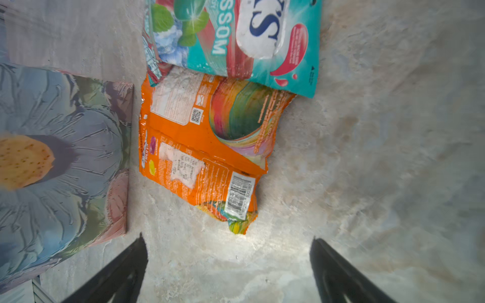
Camera-to-teal packet at pixel x=236, y=39 range? (in cm) Answer: 11.1 cm.
Quick check: fingertips to the orange packet at pixel x=200, y=157, along the approach axis, how far? (in cm) Answer: 6.1 cm.
The teal packet at pixel x=236, y=39: lateral and vertical shift needed to align the TCP? (in cm) Answer: Right: 0.6 cm, then up: 9.9 cm.
What's the left-right and up-down distance between where the gripper is pointing and the orange packet at pixel x=200, y=157? (in cm) Answer: Left: 2.2 cm, then up: 2.1 cm.
